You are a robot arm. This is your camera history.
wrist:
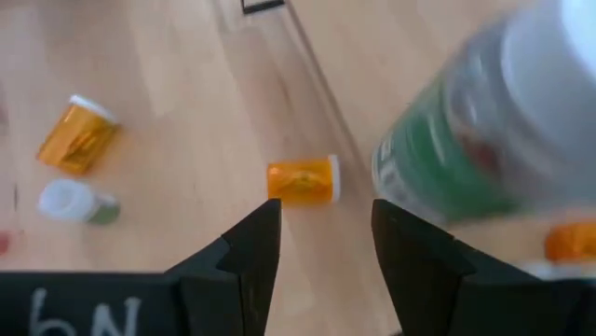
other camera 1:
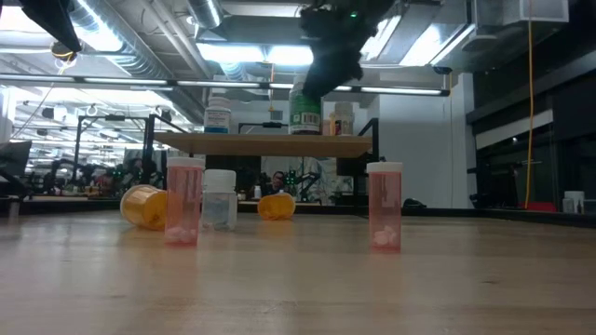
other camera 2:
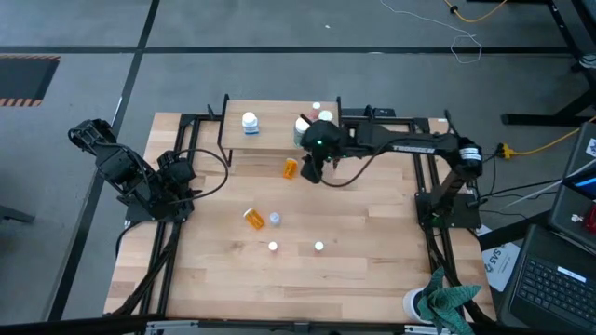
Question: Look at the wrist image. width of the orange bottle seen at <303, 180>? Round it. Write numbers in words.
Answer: Four centimetres.

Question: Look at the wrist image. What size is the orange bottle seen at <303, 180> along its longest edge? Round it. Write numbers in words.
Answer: Seven centimetres.

